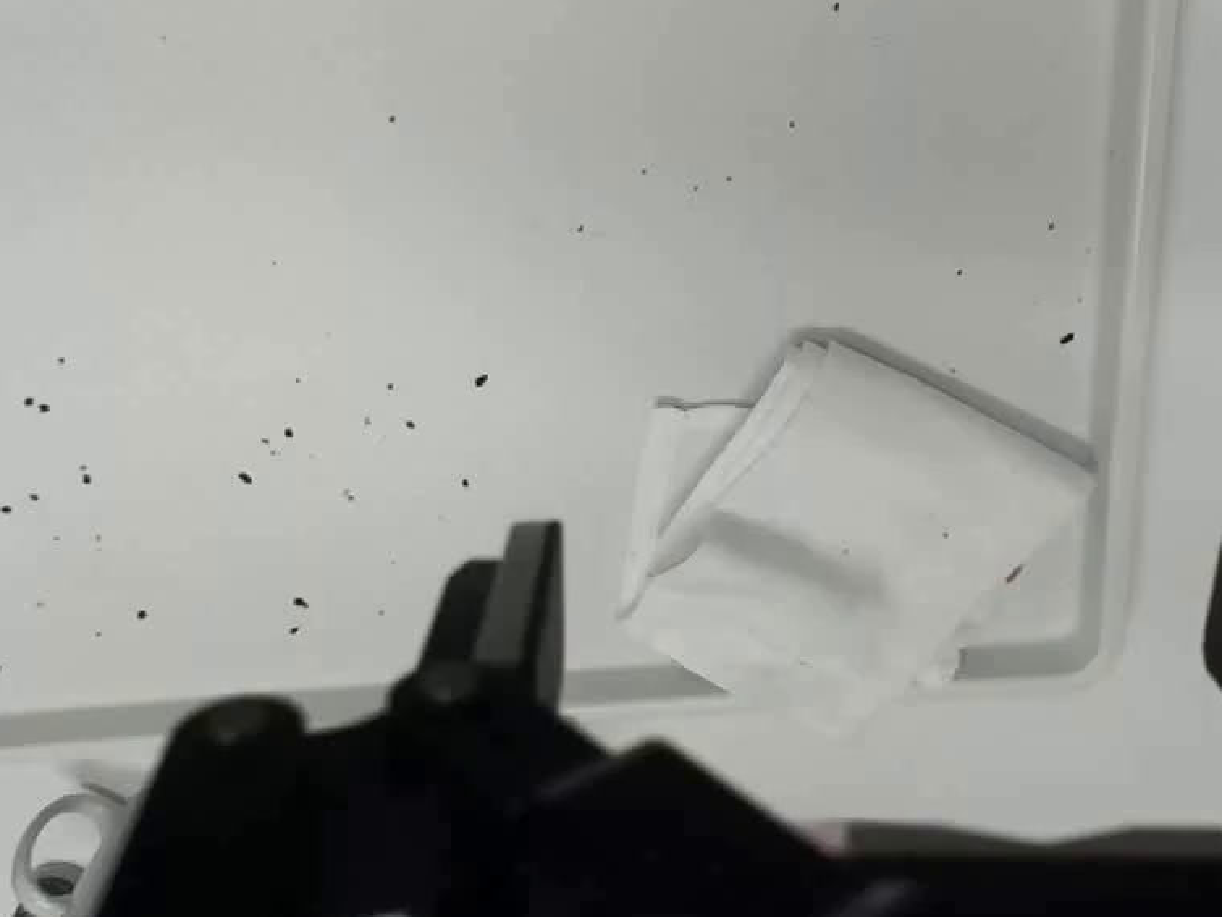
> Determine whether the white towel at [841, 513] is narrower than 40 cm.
Yep
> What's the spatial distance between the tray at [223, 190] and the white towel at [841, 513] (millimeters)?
317
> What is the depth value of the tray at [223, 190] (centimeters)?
51.5
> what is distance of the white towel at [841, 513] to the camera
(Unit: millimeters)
571
